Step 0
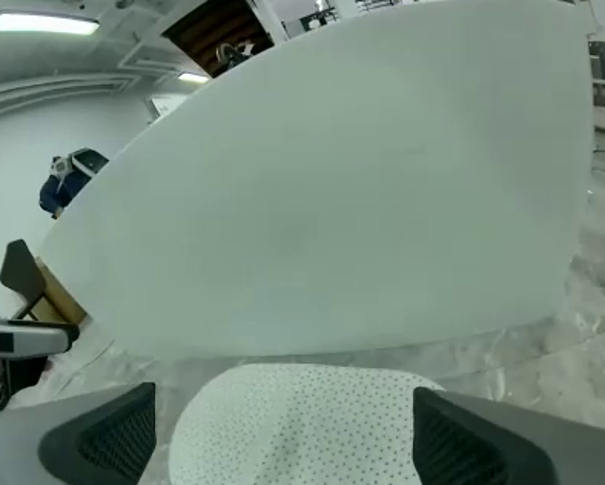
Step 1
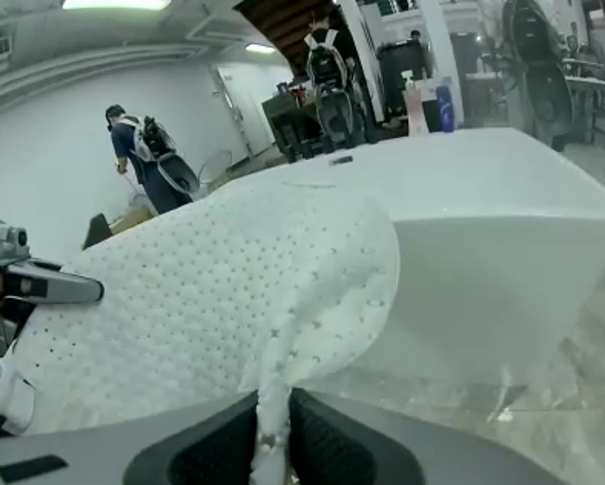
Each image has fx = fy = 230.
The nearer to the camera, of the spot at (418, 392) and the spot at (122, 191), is the spot at (418, 392).
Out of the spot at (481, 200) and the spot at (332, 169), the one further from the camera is the spot at (332, 169).
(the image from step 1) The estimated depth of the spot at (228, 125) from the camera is 173 in.
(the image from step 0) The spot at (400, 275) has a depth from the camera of 15 in.
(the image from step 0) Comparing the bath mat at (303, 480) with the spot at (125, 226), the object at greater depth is the spot at (125, 226).
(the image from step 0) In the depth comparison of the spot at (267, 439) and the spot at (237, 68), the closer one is the spot at (237, 68).
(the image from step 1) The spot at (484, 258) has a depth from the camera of 15 in.
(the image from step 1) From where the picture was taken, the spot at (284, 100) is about 123 in away.
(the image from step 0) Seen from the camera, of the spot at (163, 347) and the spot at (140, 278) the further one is the spot at (163, 347).
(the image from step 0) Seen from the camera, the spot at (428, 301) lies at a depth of 16 in.
